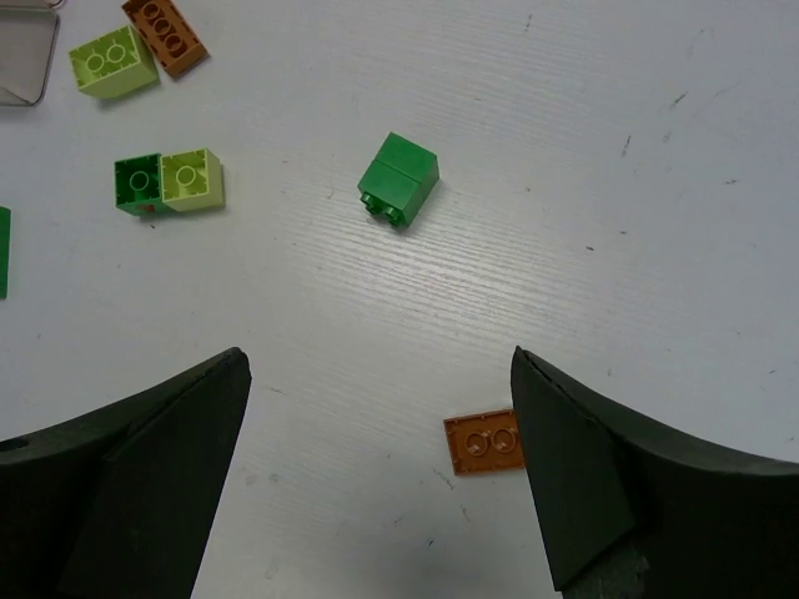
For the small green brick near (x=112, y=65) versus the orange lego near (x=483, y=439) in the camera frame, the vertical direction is up.
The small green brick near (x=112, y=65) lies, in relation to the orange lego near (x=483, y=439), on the left side of it in the image.
